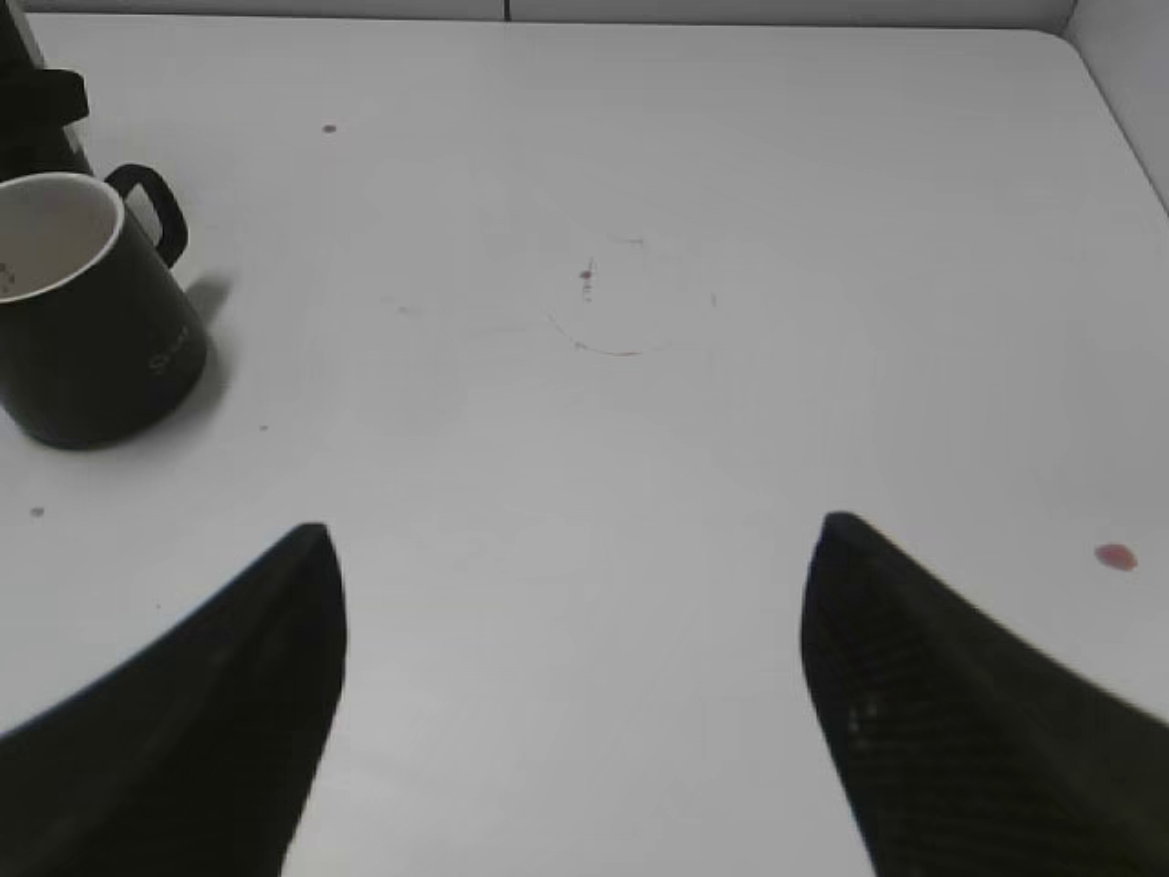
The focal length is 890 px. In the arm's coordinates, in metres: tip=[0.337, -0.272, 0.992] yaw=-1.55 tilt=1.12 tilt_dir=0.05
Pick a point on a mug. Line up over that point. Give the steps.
Mug: pixel (92, 311)
Where the gripper would land: below the image
Error right in the image ≈ -0.193 m
Error up in the image ≈ 0.198 m
Image right, in the arm's axes = (cos(yaw), sin(yaw)) = (cos(-1.55), sin(-1.55)) = (0.021, -1.000)
Image up, in the arm's axes = (-sin(yaw), cos(yaw)) = (1.000, 0.021)
Move = error right × image right + error up × image up = -0.193 × (0.021, -1.000) + 0.198 × (1.000, 0.021) = (0.194, 0.197) m
Target = tip + move = (0.337, -0.272) + (0.194, 0.197) = (0.531, -0.075) m
Length of the move = √(0.194² + 0.197²) = 0.276 m
Lined up before the move (within 0.02 m)? 0.276 ≥ 0.02, so no
